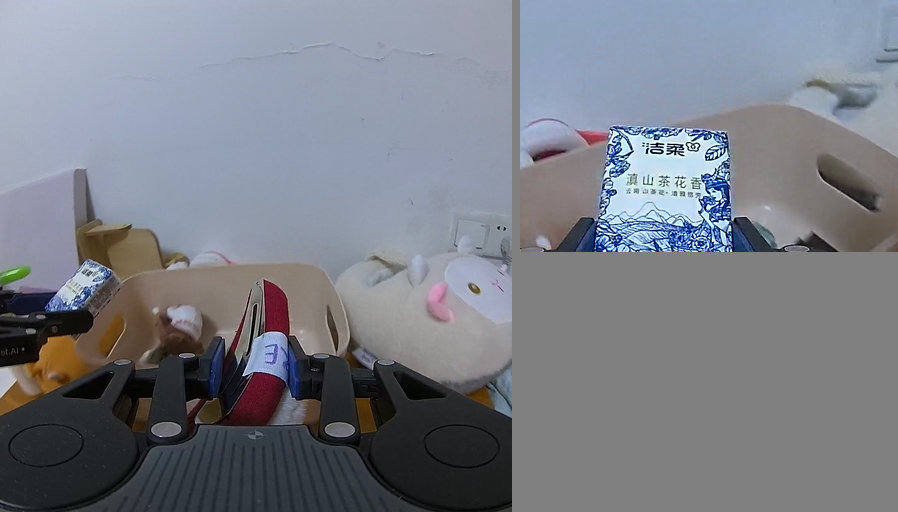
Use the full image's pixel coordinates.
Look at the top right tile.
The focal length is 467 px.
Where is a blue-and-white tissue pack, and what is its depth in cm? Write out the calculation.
Pixel: (665, 202)
Edge pixels: (598, 209), (731, 213)
Size in pixels = √((731 - 598)² + (213 - 209)²) = 133 px
Physical size ≈ 4.3 cm
Distance = focal length · physical size / size in pixels = 467 · 4.3 / 133 = 15.1 cm
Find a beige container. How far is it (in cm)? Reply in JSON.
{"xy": [873, 184], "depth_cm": 36.1}
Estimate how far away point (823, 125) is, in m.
0.40
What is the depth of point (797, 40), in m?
0.59
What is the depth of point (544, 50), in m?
0.50
